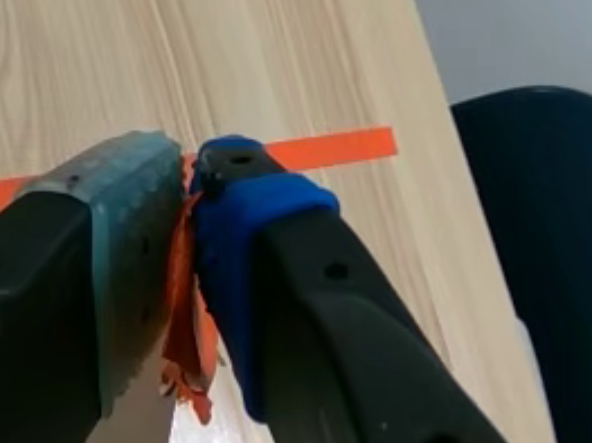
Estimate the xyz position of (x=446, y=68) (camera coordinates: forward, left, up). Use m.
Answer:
(1.377, -0.236, 0.242)

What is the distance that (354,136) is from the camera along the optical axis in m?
0.57

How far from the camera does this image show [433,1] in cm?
124.5

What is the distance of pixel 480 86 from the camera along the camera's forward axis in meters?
1.40

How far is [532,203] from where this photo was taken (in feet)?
2.08

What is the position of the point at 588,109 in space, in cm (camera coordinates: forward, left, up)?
(62.4, -20.7, 8.0)

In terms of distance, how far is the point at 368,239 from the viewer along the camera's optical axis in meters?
0.55

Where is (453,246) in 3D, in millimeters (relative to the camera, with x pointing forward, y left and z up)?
(595, -105, -16)

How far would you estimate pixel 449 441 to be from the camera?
0.07 m

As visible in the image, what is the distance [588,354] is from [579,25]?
72.6cm

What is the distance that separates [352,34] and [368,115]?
0.187 feet

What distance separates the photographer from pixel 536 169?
0.63 m

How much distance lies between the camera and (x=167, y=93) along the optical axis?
492 mm

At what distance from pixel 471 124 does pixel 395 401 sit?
23.42 inches

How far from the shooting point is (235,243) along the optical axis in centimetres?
10.8

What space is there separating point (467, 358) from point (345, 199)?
0.436ft
